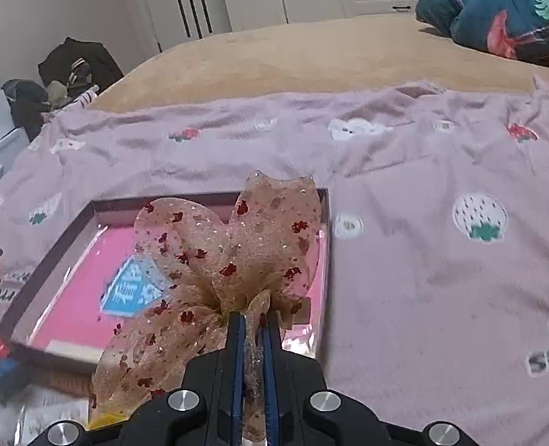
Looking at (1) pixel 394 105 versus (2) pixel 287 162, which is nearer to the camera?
(2) pixel 287 162

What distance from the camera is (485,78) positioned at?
74.0cm

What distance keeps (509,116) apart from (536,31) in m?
0.515

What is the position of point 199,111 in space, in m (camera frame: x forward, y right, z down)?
(0.716, -0.144, -0.217)

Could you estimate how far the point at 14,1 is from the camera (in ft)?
5.365

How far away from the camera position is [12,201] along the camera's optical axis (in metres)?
0.561

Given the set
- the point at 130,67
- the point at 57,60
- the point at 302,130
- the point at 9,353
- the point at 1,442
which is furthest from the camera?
the point at 130,67

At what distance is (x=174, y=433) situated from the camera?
68 millimetres

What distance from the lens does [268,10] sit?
7.821ft

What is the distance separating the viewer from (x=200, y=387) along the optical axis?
0.086 meters

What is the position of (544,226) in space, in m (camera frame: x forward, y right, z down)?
(0.326, 0.280, 0.002)

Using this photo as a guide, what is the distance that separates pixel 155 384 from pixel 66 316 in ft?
0.932

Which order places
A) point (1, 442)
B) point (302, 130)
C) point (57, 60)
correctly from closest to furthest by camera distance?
point (1, 442)
point (302, 130)
point (57, 60)

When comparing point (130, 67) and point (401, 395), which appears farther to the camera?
point (130, 67)

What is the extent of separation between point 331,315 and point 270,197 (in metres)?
0.171

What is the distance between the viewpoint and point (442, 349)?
264 mm

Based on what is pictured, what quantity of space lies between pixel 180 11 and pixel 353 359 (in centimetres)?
345.3

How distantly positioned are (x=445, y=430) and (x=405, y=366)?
214 mm

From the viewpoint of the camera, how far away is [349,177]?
18.24 inches

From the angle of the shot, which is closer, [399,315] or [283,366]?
[283,366]

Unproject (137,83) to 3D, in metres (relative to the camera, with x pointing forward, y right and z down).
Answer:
(1.120, -0.434, -0.450)

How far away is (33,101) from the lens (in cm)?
155.5

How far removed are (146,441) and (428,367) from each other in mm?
247
